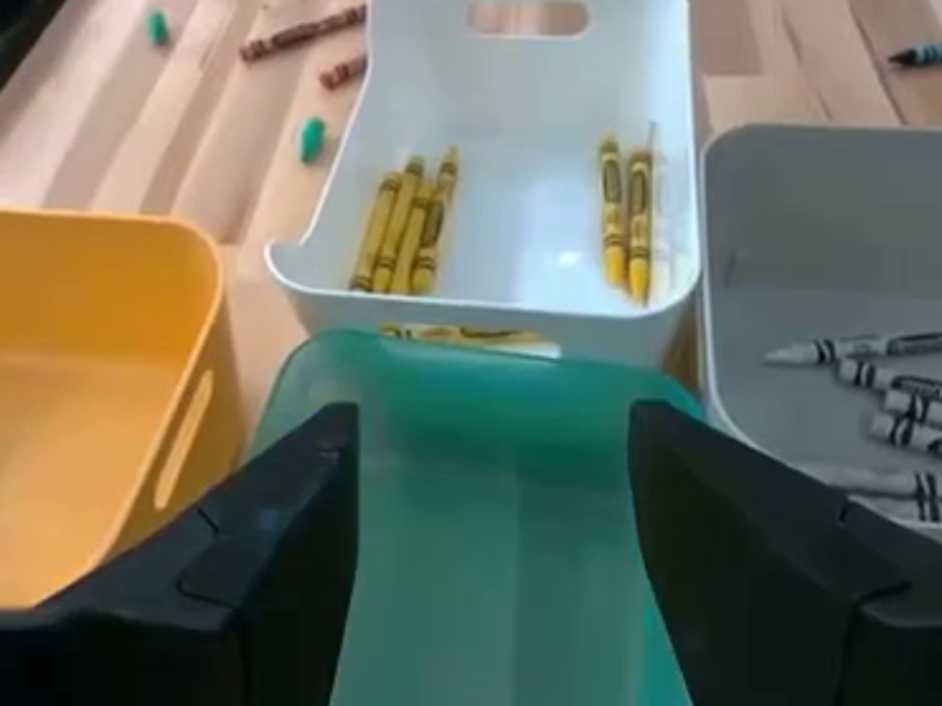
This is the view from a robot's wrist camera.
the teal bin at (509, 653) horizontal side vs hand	right
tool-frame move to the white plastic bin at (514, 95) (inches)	right: 1, up: 1, forward: 12
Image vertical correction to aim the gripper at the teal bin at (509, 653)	down
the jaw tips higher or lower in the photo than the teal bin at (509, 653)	higher
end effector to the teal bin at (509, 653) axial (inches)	4
